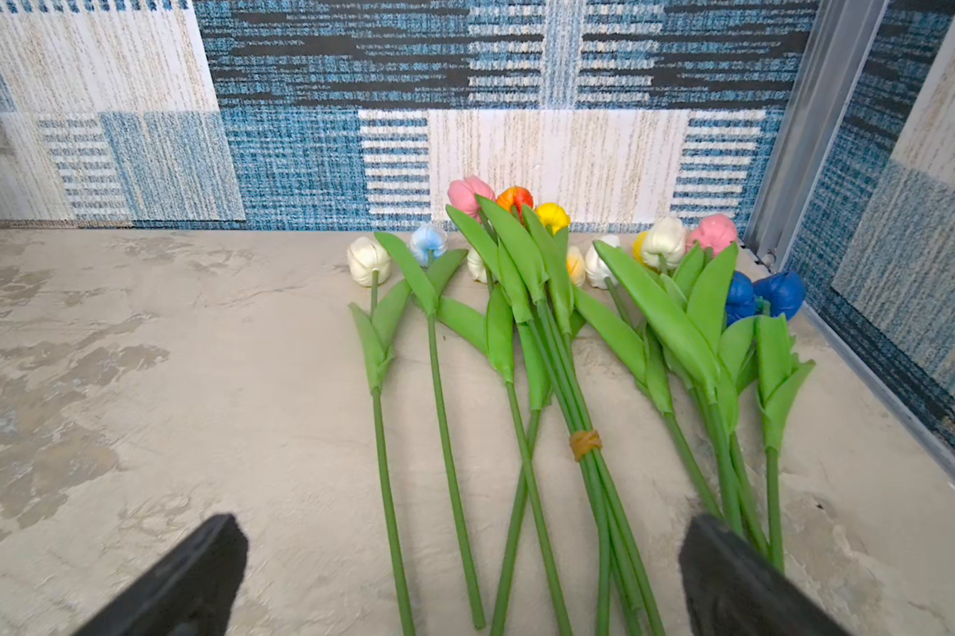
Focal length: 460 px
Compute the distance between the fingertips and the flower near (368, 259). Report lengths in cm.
29.4
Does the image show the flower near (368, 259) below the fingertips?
no
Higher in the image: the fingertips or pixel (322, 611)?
the fingertips
